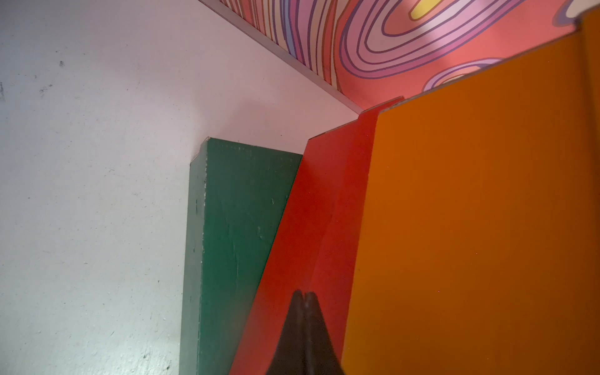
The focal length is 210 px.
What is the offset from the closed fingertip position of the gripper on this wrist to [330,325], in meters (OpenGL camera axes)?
(0.017, -0.027, -0.028)

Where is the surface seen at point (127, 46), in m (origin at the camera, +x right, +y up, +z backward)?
(-0.209, 0.156, -0.251)

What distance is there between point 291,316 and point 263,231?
13.7 centimetres

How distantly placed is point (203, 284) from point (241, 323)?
0.052 metres

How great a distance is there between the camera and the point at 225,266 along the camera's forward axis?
187mm

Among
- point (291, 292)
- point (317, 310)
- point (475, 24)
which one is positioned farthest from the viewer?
point (475, 24)

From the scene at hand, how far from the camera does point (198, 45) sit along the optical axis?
0.299 m

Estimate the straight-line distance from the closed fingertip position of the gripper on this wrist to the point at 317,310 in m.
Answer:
0.017

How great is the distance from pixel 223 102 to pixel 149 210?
172 mm

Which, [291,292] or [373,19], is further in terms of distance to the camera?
[373,19]

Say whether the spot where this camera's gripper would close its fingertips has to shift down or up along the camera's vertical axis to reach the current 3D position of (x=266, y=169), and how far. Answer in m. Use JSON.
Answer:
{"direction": "up", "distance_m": 0.065}

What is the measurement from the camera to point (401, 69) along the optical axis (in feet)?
1.366

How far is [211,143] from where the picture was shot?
0.187 m

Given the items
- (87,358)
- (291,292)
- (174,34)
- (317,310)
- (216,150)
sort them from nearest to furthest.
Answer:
(317,310), (291,292), (216,150), (87,358), (174,34)

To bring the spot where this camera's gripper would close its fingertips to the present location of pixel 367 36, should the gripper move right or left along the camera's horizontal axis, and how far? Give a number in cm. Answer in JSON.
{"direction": "right", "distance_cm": 11.6}

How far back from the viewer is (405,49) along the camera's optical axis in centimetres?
37.7

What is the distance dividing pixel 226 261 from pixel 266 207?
0.059m

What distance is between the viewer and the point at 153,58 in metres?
0.266

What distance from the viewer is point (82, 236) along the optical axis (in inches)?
8.56

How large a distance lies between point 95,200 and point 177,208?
0.254ft

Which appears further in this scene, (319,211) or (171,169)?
(171,169)

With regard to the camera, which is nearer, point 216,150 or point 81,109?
point 216,150

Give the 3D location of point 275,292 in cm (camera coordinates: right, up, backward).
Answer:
(-2.2, -8.7, -18.0)

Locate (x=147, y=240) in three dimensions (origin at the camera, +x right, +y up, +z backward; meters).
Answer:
(-0.182, -0.062, -0.248)

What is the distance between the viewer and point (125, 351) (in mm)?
230

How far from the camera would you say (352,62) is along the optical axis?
0.418 meters

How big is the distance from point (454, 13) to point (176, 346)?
1.879 feet
